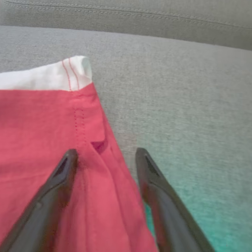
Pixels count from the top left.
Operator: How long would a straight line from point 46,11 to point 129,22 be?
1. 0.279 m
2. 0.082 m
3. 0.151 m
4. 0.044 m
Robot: 3. 0.151 m
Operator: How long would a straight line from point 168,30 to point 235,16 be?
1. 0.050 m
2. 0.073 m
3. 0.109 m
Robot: 3. 0.109 m
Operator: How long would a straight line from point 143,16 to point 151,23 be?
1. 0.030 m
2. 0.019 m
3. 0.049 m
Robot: 2. 0.019 m
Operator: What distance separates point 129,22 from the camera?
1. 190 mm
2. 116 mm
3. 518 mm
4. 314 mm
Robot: 4. 314 mm
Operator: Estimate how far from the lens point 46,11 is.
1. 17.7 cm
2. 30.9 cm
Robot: 2. 30.9 cm
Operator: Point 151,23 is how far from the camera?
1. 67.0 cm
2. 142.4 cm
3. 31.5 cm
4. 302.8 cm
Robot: 3. 31.5 cm
